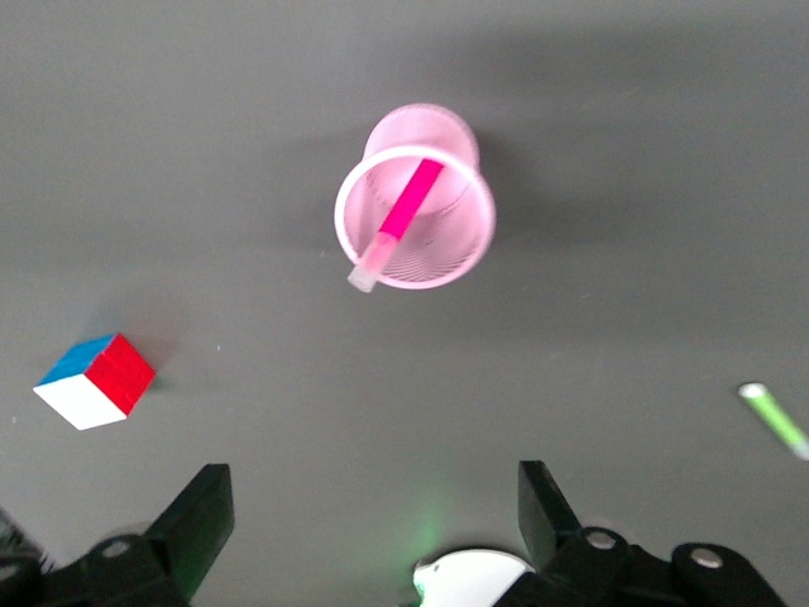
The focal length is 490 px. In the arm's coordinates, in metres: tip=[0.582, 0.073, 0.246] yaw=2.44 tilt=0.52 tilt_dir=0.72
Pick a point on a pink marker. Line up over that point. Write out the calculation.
Pink marker: at (408, 209)
Spot straight below the gripper: (419, 202)
Gap right in the picture ≈ -0.003 m
Gap up in the picture ≈ 0.022 m
Picture right, in the arm's axes = (cos(yaw), sin(yaw)) = (cos(2.44), sin(2.44)) = (-0.764, 0.645)
Picture up, in the arm's axes = (-sin(yaw), cos(yaw)) = (-0.645, -0.764)
Move = gap right × picture right + gap up × picture up = -0.003 × (-0.764, 0.645) + 0.022 × (-0.645, -0.764) = (-0.012, -0.019) m
New position = tip + move = (0.582, 0.073) + (-0.012, -0.019) = (0.570, 0.054) m
Distance to move = √((-0.012)² + (-0.019)²) = 0.022 m
Lined up to begin with (within 0.02 m)? 0.022 ≥ 0.02, so no
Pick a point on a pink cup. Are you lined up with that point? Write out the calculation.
Pink cup: at (462, 242)
Spot straight below the gripper: (419, 202)
Gap right in the picture ≈ 0.030 m
Gap up in the picture ≈ 0.000 m
Picture right, in the arm's axes = (cos(yaw), sin(yaw)) = (cos(2.44), sin(2.44)) = (-0.764, 0.645)
Picture up, in the arm's axes = (-sin(yaw), cos(yaw)) = (-0.645, -0.764)
Move = gap right × picture right + gap up × picture up = 0.030 × (-0.764, 0.645) + 0.000 × (-0.645, -0.764) = (-0.023, 0.019) m
New position = tip + move = (0.582, 0.073) + (-0.023, 0.019) = (0.559, 0.092) m
Distance to move = √((-0.023)² + 0.019²) = 0.030 m
Lined up (within 0.02 m)? 0.030 ≥ 0.02, so no
